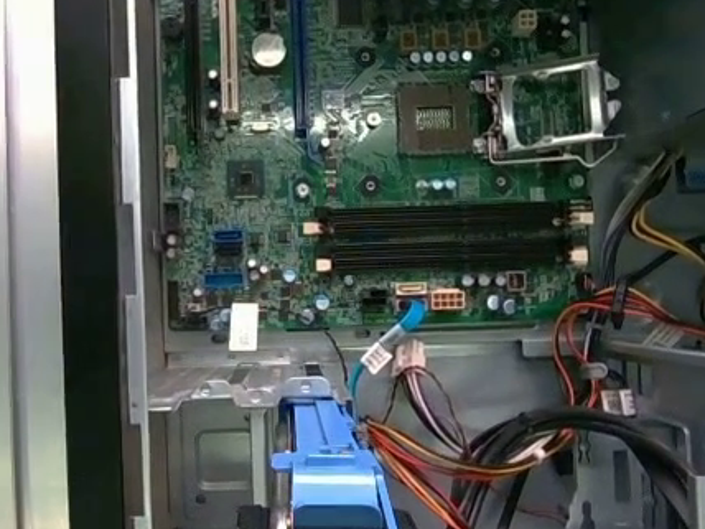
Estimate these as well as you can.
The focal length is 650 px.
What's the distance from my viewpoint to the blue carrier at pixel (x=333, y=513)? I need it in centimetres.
It's roughly 12.4 centimetres from the lens.
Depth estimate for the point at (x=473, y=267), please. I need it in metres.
0.379 metres.
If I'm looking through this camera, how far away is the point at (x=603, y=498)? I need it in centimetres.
Maybe 34.0 centimetres.
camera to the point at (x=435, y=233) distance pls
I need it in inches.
That's 14.8 inches.
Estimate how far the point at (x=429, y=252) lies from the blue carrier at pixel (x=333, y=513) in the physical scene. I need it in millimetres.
261 millimetres
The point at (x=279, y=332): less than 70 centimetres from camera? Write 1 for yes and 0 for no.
1
